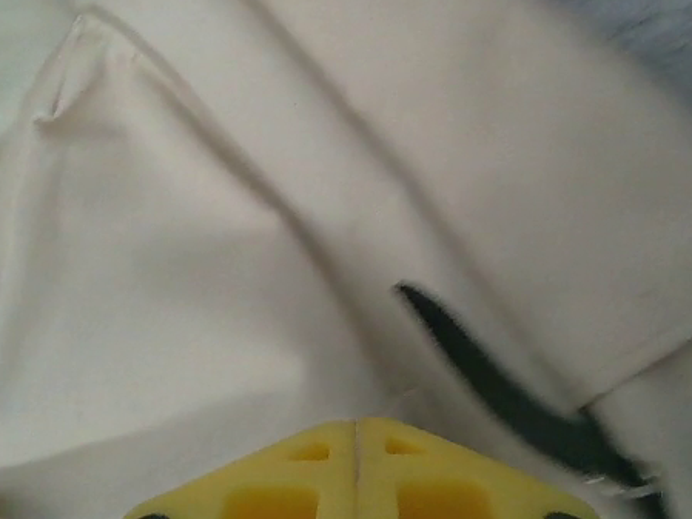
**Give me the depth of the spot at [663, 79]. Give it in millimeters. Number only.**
122

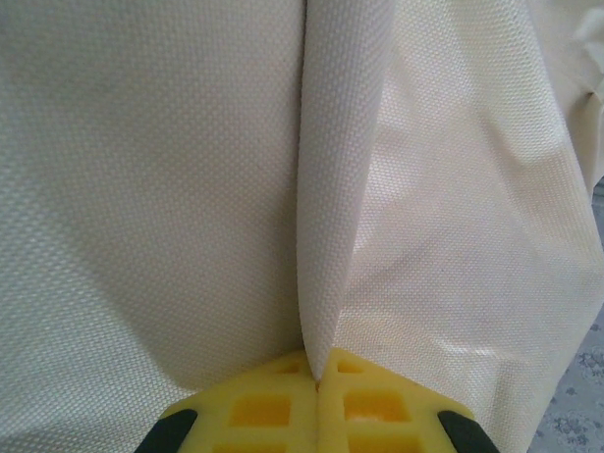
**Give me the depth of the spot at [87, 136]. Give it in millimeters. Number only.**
61

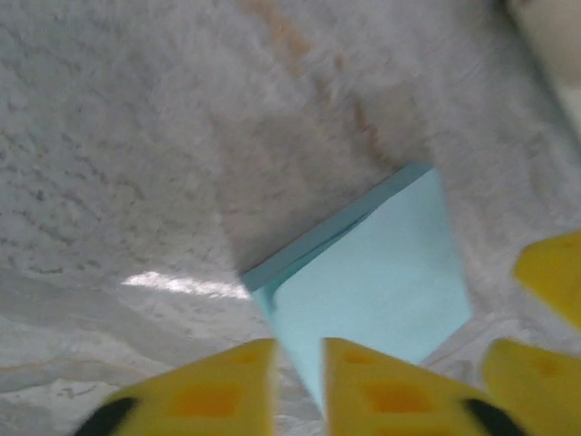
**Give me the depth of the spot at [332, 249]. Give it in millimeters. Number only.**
126

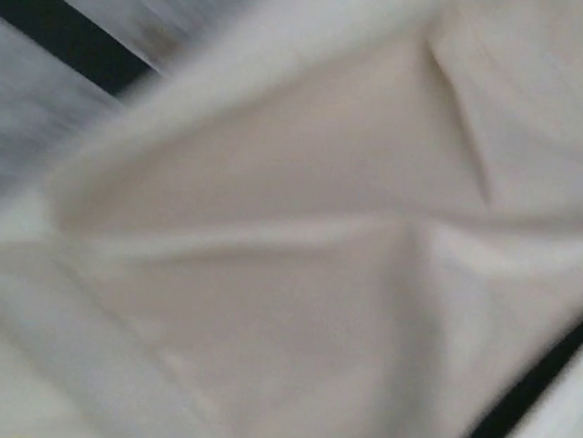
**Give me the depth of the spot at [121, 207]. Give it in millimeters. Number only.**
229

